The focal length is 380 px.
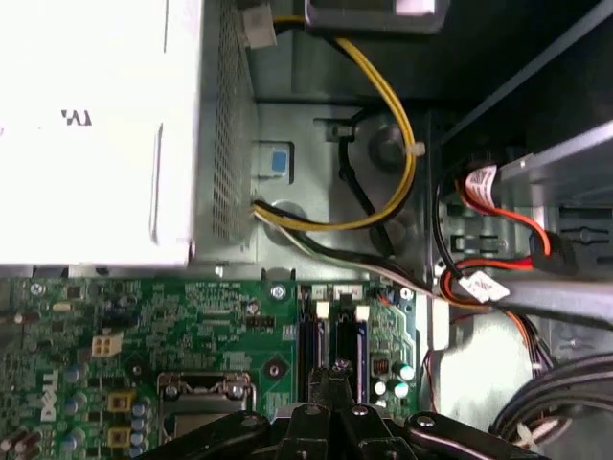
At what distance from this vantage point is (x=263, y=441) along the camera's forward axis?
9.7 cm

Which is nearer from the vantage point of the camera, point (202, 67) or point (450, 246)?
point (202, 67)

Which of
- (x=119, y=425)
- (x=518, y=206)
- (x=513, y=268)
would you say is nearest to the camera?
(x=513, y=268)

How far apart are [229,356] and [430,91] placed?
18.6cm

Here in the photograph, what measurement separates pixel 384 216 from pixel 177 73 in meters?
0.119

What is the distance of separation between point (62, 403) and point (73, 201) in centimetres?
18.2

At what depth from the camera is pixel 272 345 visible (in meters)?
0.212

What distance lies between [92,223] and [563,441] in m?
0.289

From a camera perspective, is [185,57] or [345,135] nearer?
[185,57]

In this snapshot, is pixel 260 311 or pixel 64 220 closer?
pixel 64 220

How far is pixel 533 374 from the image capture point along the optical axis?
0.586ft

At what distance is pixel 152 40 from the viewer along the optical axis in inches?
3.01

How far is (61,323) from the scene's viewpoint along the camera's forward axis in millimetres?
207

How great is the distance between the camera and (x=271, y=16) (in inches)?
5.64

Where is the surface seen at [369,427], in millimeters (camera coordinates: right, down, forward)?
(16, 49, 96)

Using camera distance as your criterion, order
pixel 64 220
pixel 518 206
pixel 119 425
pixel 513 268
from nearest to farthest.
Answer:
pixel 64 220
pixel 513 268
pixel 119 425
pixel 518 206

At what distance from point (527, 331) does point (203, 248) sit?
176mm

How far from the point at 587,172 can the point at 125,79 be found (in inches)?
6.52

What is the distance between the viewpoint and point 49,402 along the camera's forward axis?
0.668 feet

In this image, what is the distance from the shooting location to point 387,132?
9.29 inches

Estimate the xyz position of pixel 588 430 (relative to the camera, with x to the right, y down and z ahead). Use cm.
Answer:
(17.7, 12.2, 23.5)

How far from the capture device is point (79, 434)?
202mm

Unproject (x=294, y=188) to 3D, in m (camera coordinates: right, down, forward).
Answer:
(-0.006, -0.028, 0.231)
